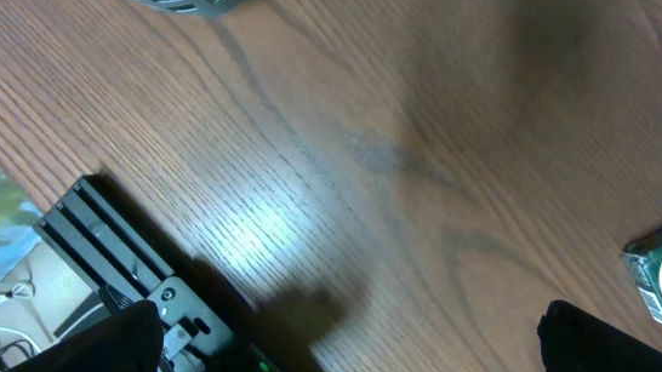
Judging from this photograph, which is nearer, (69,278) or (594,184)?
(594,184)

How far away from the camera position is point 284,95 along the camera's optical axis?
0.318 meters

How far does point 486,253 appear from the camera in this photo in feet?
1.020

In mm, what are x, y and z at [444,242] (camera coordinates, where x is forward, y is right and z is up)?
(314, 92, -46)

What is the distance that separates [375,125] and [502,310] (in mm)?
182

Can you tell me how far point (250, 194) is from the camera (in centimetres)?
32.6

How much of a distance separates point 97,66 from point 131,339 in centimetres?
31.6

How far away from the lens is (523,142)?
11.90 inches

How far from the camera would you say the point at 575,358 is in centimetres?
7.9

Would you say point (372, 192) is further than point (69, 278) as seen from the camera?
No

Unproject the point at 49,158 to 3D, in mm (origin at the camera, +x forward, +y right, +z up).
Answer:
(340, -238, 24)

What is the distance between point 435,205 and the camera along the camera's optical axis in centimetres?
31.2

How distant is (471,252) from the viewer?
312mm

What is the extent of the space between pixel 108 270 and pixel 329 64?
0.786 ft

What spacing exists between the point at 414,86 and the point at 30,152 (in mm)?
325

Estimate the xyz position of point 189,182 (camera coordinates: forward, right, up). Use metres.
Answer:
(0.330, -0.116, 0.003)

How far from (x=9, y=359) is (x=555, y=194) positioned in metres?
0.486

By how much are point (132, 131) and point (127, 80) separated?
0.137 feet

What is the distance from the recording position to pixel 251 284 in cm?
33.1

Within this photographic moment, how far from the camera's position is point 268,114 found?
1.050 ft
